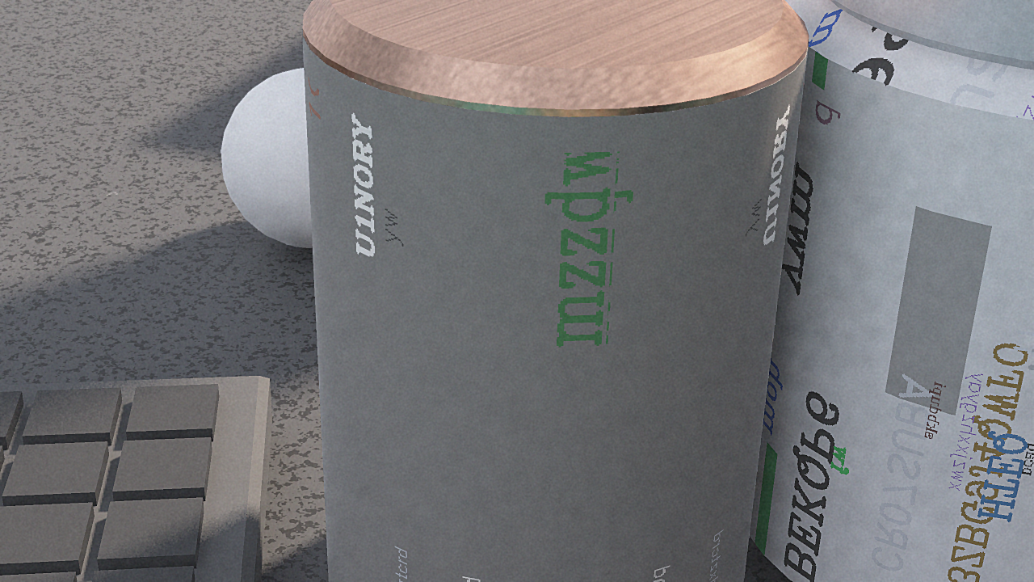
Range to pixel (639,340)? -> About 20.2 centimetres
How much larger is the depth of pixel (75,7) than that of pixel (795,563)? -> About 30.1 centimetres
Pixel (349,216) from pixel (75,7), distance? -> About 39.3 centimetres
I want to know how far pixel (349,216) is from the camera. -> About 20.6 centimetres
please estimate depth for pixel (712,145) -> About 19.3 centimetres
